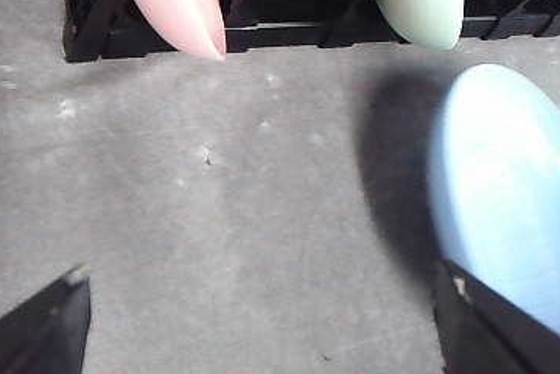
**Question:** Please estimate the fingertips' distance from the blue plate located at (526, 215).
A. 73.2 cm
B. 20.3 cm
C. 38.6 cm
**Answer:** C

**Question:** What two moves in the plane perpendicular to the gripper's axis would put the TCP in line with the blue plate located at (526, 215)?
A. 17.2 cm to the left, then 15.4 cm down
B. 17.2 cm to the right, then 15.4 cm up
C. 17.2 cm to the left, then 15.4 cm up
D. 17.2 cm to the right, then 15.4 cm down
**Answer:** D

